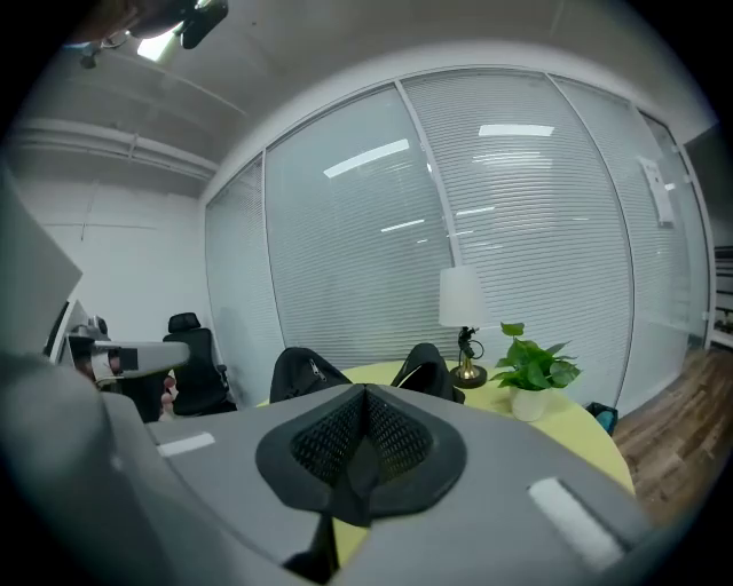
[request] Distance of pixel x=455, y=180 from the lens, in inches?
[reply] Around 26.4 inches.
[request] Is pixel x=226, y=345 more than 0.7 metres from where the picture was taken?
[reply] Yes
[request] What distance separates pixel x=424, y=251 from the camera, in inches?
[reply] It's roughly 29.7 inches from the lens.
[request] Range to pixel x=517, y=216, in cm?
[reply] Estimated at 59.2 centimetres.
